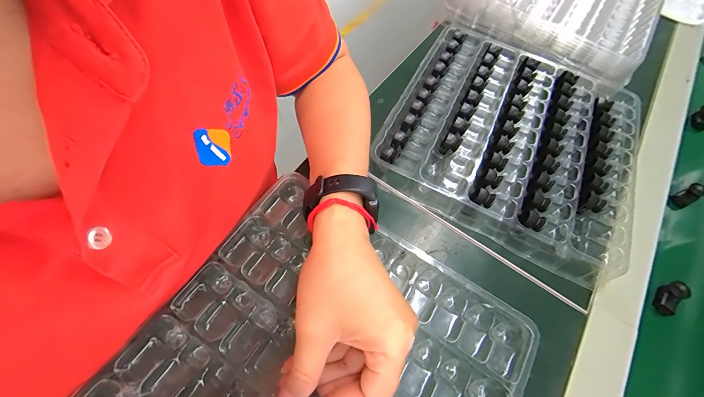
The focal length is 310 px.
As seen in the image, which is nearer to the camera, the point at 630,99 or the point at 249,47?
the point at 249,47

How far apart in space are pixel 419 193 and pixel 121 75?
10.15 inches

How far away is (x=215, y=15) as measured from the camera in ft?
0.580

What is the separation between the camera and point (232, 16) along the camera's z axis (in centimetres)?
19.0

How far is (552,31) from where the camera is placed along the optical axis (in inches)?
15.33

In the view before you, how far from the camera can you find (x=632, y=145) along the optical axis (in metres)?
0.338

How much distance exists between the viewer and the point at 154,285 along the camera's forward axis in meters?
0.193

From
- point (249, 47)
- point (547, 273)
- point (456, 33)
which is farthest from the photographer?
point (456, 33)

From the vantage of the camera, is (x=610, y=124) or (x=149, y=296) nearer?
(x=149, y=296)

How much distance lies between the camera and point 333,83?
28.4 cm

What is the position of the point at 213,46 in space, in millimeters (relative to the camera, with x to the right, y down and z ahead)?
(-81, -89, 180)

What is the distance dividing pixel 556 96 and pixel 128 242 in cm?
44.2

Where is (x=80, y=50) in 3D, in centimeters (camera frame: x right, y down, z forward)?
(-10.5, -5.7, 11.8)

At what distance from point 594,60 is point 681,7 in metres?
0.330

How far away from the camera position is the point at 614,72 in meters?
0.380

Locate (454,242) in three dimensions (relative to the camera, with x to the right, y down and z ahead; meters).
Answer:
(0.103, 0.044, 0.306)

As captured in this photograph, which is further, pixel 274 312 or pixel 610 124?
pixel 610 124

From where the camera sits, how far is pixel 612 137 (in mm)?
339

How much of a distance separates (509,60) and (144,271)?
1.465 ft

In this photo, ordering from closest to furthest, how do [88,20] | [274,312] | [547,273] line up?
[88,20] < [274,312] < [547,273]

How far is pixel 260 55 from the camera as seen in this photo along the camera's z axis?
22.5 centimetres

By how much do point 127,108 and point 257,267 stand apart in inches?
6.39

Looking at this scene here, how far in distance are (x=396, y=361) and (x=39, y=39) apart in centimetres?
21.4
